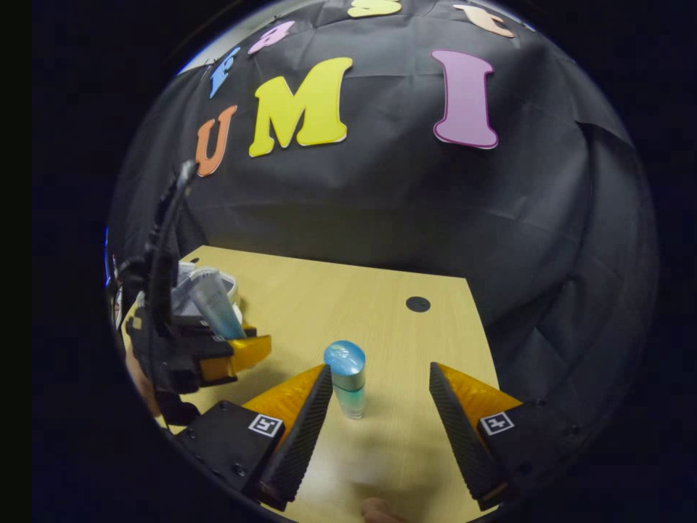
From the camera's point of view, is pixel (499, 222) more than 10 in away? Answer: Yes
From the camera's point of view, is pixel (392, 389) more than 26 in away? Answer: No
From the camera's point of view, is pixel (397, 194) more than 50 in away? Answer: No
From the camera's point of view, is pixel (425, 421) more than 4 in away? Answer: Yes
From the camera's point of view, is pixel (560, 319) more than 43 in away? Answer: No
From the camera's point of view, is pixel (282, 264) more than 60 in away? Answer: No
